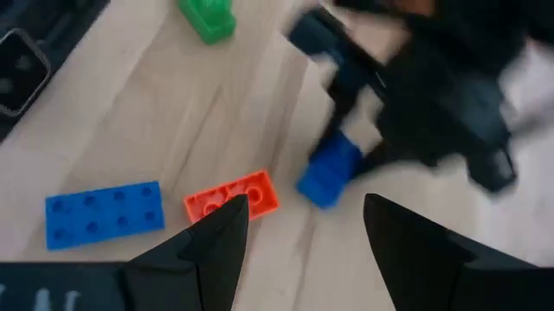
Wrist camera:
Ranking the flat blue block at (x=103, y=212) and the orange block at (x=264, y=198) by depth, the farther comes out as the orange block.
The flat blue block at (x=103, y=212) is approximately 31 mm in width.
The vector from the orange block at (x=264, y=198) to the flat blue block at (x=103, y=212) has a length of 105 mm.
